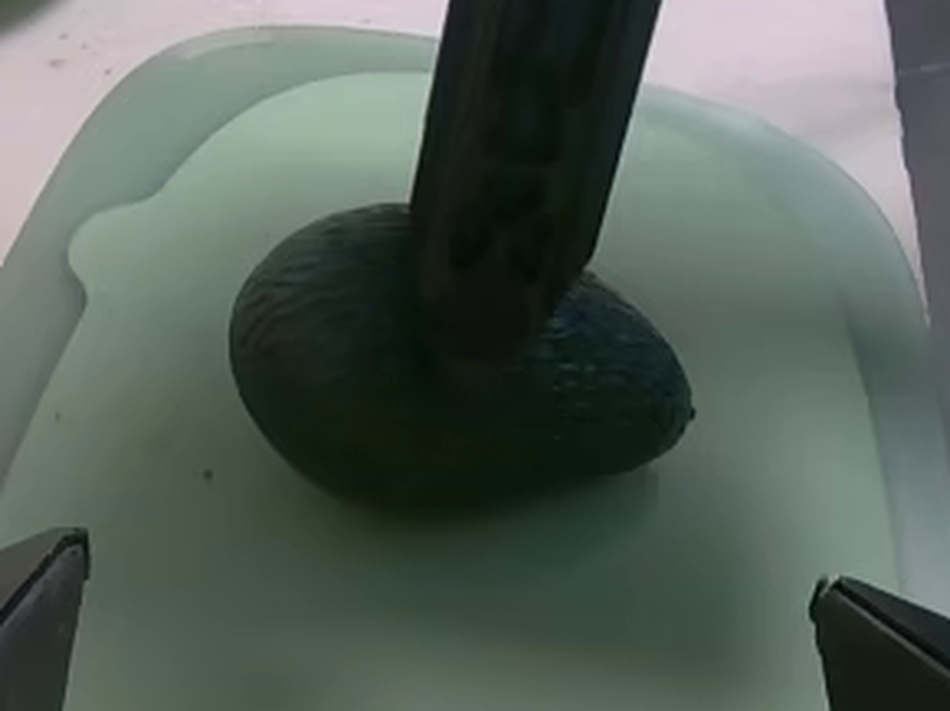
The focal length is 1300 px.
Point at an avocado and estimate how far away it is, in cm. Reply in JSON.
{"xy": [339, 381], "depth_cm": 23.1}
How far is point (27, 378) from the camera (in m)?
0.281
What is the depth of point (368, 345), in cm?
23.0
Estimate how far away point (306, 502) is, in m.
0.265
